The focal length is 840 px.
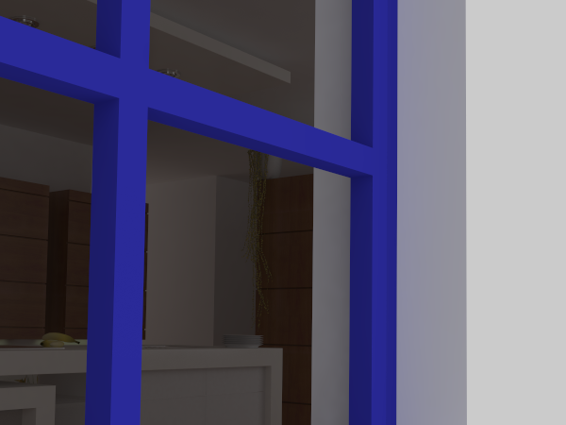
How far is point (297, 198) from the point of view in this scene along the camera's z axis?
5.97 meters

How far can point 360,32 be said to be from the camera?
98 centimetres

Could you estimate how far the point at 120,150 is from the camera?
0.63 metres

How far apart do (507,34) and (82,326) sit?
5975 millimetres

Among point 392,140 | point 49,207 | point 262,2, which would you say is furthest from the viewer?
point 49,207

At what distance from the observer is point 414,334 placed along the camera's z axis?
95 centimetres

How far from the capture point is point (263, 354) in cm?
468

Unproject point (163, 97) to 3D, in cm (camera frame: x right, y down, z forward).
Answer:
(-10, -9, 68)

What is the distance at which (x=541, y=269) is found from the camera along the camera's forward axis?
1116 millimetres

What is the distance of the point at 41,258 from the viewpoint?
635 cm

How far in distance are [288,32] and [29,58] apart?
412 cm

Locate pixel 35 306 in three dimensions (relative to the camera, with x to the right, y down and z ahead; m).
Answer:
(-1.89, 0.72, 6.26)

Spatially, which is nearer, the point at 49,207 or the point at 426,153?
the point at 426,153

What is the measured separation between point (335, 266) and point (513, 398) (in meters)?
0.26

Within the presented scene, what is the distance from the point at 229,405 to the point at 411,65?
3699mm

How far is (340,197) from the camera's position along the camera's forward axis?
3.38 ft

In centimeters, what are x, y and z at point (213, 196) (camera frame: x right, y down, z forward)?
(-72, -16, 871)

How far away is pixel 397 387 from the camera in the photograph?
95 cm

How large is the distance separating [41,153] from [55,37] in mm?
6574

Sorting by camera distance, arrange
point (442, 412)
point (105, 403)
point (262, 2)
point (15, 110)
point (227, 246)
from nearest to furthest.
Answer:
point (105, 403) → point (442, 412) → point (262, 2) → point (15, 110) → point (227, 246)

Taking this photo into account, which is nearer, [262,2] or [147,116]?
[147,116]

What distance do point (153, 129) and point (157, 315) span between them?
2.88m

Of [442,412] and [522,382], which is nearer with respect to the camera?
[442,412]
